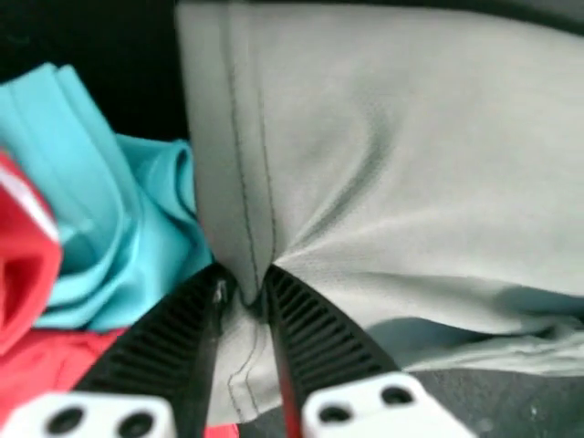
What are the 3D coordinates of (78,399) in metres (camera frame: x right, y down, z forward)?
(-0.035, 0.032, 0.072)

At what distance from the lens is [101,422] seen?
6.7cm

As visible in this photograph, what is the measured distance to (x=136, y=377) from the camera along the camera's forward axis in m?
0.08

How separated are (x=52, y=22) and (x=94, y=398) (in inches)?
4.32

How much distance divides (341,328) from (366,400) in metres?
0.02

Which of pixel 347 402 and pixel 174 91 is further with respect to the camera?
pixel 174 91

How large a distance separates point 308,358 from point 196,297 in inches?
1.47

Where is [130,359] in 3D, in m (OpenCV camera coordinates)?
(-0.031, 0.030, 0.085)

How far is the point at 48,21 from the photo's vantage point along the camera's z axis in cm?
12.4

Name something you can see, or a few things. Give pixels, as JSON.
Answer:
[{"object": "teal shirt", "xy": [109, 228]}]

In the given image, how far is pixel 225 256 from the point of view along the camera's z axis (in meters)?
0.13

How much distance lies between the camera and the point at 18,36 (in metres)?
0.13

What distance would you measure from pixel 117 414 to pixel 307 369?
0.120ft

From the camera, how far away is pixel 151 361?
85mm

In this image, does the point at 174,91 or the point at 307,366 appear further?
the point at 174,91

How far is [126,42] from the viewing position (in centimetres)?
12.7

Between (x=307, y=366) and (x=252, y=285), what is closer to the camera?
(x=307, y=366)

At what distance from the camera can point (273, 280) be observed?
0.12 m
